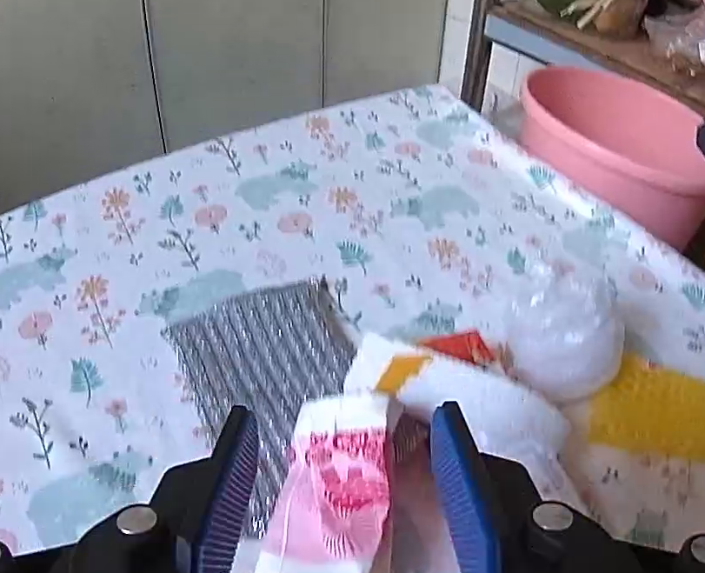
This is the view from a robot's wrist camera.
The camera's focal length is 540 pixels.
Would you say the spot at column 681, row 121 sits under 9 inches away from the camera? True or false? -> False
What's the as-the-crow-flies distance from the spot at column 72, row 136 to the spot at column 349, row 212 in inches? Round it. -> 31 inches
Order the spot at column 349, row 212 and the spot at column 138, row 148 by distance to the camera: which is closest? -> The spot at column 349, row 212
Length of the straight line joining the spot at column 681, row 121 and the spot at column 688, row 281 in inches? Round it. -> 11 inches
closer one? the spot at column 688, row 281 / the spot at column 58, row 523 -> The spot at column 58, row 523
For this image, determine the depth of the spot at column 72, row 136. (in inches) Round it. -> 35 inches
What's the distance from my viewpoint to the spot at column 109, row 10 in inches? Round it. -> 31 inches
